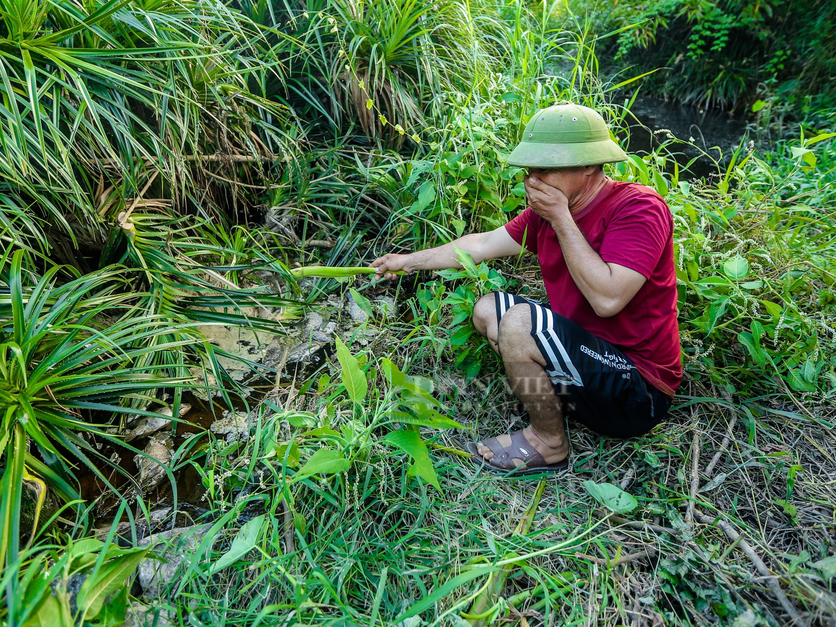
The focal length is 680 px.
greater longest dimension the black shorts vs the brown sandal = black shorts
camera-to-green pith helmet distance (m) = 1.64
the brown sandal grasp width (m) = 0.12
